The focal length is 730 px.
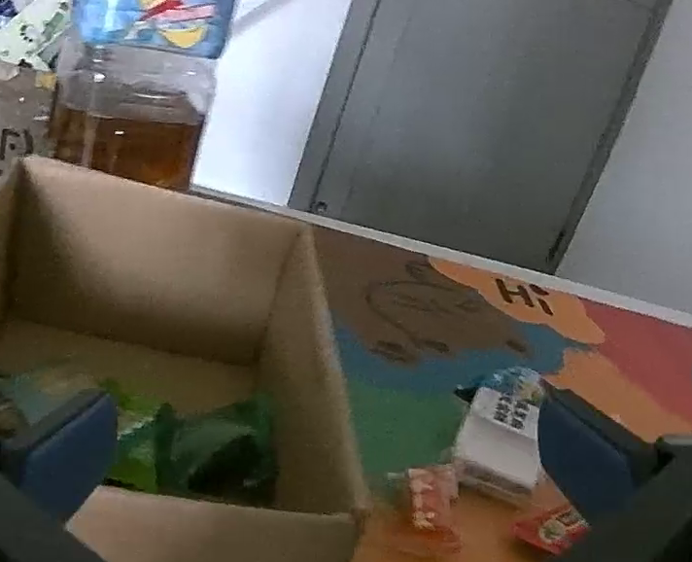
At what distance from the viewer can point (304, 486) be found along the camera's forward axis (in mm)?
260

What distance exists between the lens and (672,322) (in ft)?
2.206

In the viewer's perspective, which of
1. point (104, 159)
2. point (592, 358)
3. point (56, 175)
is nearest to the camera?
point (56, 175)

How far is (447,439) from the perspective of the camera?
1.365 feet

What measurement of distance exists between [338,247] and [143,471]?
1.067 feet

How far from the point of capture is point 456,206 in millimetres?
2143

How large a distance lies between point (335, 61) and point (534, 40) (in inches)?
22.05

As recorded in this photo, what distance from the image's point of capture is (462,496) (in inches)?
14.80

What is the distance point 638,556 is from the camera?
70 millimetres

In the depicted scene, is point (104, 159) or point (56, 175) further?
point (104, 159)

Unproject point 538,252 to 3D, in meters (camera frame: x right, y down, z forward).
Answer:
(0.609, -0.086, 2.231)

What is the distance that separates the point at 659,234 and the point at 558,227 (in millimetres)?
498

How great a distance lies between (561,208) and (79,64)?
1920 mm

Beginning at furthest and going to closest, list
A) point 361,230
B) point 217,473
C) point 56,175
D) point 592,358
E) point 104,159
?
point 361,230 → point 592,358 → point 104,159 → point 56,175 → point 217,473

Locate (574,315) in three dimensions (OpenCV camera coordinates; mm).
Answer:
(201, 32, 616)

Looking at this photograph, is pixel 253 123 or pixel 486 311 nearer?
pixel 486 311

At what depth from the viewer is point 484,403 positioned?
1.332 feet

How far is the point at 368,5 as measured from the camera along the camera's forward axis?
6.003 ft

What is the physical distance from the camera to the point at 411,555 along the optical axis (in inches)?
12.91

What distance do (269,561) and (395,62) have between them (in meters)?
1.852

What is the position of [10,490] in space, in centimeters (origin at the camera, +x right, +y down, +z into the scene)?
(-4.1, 2.7, 8.0)

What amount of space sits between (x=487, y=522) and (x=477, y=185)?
1.822m

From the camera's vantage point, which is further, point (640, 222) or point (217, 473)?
point (640, 222)
